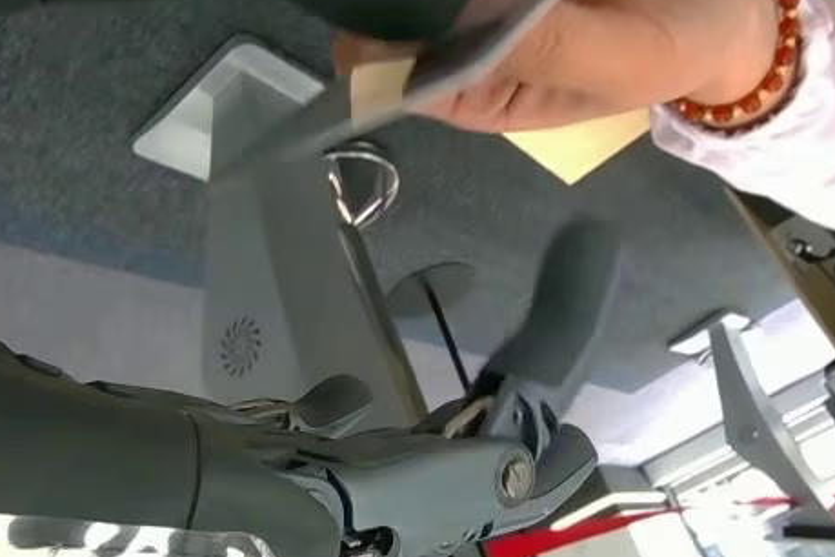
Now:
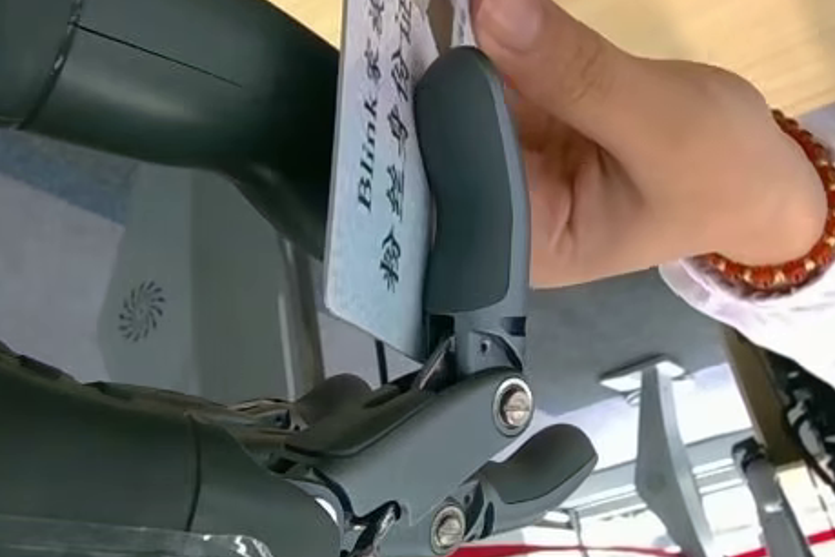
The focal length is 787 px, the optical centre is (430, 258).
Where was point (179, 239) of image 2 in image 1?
[260, 271]
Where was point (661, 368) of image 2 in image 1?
[727, 322]
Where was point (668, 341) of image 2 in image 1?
[728, 293]
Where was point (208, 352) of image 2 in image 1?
[312, 369]
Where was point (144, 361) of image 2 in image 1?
[254, 391]
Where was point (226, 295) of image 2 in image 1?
[315, 315]
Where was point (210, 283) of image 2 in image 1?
[298, 306]
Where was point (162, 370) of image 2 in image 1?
[273, 395]
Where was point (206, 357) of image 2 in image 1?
[312, 374]
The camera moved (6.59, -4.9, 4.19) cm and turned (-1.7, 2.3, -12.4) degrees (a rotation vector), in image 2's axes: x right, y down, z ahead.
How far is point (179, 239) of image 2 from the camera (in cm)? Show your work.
Match in image 1: (260, 271)
Lens distortion: small
With the camera's turn undone = (260, 271) rotated by (1.7, -2.3, 12.4) degrees = (230, 207)
Parallax in x = 230 - 179 = 51 px
Pixels from centre = 230 - 430 = -200 px
Depth = (focal length × move right - pixels from centre × move ahead) / parallax = (787 × 6.59 - (-200) × 4.19) / 51 = (5186.33 - (-838)) / 51 = 6024.33 / 51 = 118.1 cm
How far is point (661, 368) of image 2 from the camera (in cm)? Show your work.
Match in image 1: (727, 322)
Lens distortion: small
With the camera's turn undone = (727, 322) rotated by (1.7, -2.3, 12.4) degrees = (673, 356)
Parallax in x = 673 - 661 = 12 px
Pixels from centre = 673 - 430 = 243 px
Depth = (focal length × move right - pixels from centre × move ahead) / parallax = (787 × 6.59 - 243 × 4.19) / 12 = (5186.33 - 1018.17) / 12 = 4168.16 / 12 = 347.3 cm
